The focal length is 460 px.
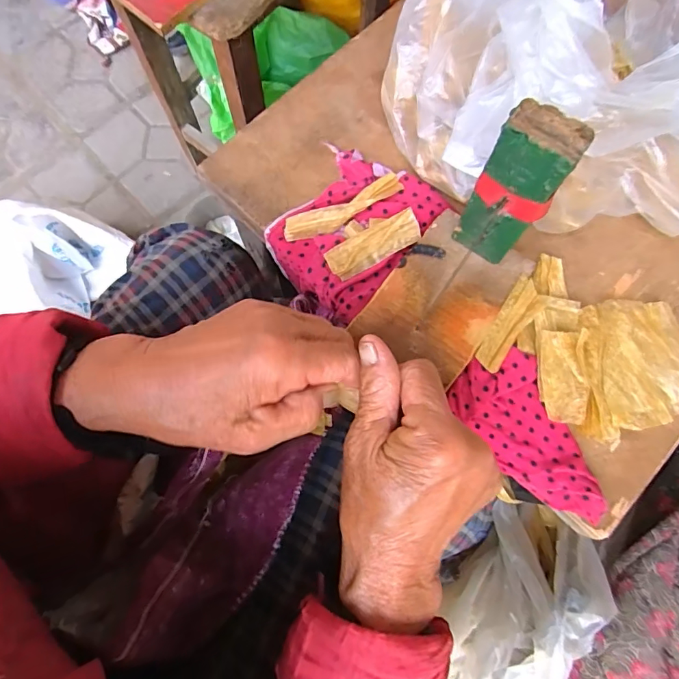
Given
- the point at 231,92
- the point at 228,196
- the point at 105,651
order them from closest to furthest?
the point at 105,651 → the point at 228,196 → the point at 231,92

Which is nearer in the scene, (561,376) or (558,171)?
(558,171)

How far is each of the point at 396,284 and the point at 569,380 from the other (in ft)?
0.43

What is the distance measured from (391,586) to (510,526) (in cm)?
32.7

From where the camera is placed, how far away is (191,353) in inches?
8.88

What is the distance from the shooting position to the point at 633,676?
0.39 meters

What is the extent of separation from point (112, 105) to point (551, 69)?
956 millimetres

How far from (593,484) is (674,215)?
7.15 inches

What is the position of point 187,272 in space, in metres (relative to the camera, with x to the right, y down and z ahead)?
(-0.109, -0.048, 0.334)

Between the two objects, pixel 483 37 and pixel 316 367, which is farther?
pixel 483 37

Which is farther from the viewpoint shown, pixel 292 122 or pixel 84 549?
pixel 292 122

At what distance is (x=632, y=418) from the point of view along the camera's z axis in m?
0.31

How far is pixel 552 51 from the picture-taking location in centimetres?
23.2

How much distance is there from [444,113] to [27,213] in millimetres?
617

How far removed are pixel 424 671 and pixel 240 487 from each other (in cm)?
16.8

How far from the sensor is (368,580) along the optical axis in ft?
0.72

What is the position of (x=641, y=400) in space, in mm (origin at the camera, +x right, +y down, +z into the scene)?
(207, 42, 318)

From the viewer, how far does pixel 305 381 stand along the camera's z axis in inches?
8.95

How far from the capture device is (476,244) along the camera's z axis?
31.6 cm

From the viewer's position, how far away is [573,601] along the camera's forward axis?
1.219ft

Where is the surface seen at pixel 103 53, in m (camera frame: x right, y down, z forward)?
(-0.479, -0.581, 0.940)

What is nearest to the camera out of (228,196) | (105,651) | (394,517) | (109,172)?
(394,517)

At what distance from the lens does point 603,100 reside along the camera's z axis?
0.24m
